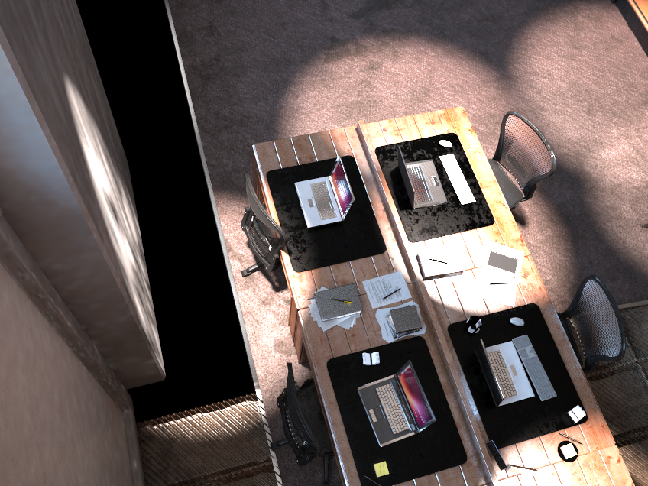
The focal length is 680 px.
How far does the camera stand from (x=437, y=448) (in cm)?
421

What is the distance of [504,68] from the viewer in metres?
6.62

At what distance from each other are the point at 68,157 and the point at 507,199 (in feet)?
12.3

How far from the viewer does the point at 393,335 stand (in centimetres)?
452

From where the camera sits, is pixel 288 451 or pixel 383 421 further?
pixel 288 451

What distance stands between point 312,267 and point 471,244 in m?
1.18

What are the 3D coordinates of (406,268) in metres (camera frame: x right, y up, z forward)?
(0.58, -0.18, 4.75)

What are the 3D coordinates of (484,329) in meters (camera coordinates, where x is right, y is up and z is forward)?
(1.09, -0.59, 4.59)

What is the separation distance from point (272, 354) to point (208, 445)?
2.60 ft

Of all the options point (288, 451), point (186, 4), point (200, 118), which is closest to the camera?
point (288, 451)

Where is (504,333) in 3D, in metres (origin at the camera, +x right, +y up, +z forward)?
(1.22, -0.61, 4.59)

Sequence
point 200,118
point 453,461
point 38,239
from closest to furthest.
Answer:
1. point 38,239
2. point 453,461
3. point 200,118

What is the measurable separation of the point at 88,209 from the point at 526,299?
3126 millimetres

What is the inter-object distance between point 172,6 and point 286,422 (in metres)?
4.30

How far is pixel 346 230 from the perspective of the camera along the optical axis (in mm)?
4844

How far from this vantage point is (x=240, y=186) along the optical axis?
5788 mm

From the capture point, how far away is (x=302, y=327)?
4514 millimetres

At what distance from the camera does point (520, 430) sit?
4305 millimetres

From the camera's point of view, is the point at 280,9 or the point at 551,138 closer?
the point at 551,138

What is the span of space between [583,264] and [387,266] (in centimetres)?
200

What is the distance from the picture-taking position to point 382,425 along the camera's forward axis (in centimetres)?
423

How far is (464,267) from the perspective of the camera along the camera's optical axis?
480 centimetres

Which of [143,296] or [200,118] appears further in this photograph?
[200,118]
